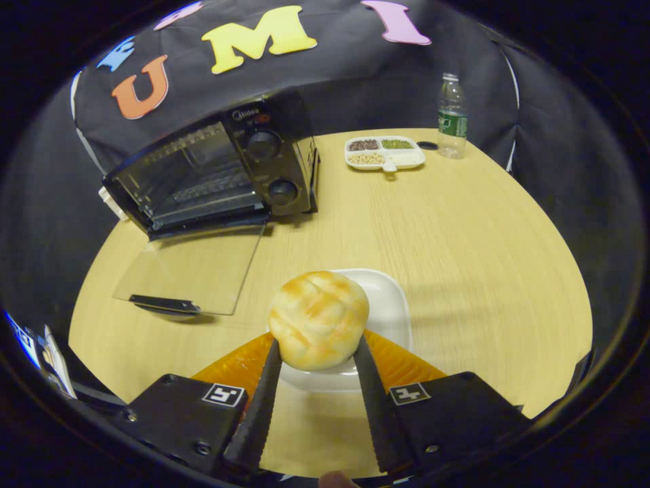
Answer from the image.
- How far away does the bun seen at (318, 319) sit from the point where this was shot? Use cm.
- 11.4 cm
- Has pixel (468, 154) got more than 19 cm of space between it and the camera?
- yep
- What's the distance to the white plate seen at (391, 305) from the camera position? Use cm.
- 20.6 cm
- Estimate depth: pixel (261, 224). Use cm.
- 29.7 cm
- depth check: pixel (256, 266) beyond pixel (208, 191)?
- nope
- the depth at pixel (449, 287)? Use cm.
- 20.3 cm
